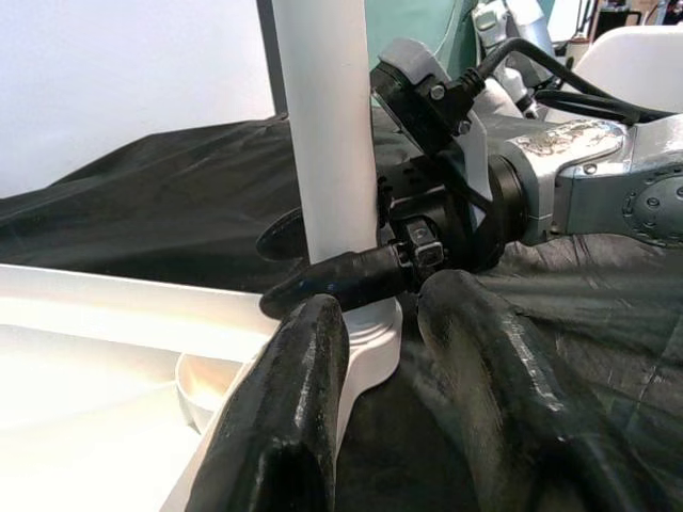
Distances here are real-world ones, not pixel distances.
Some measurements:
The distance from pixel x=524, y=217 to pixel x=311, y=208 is 111 mm.
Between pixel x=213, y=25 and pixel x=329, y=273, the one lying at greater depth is pixel x=213, y=25.
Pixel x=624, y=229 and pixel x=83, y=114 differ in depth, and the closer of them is pixel x=624, y=229.
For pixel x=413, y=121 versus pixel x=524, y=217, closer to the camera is pixel x=413, y=121.
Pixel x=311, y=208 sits 206 mm from the camera.
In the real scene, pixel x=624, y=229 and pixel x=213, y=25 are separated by 657 mm, point to point.
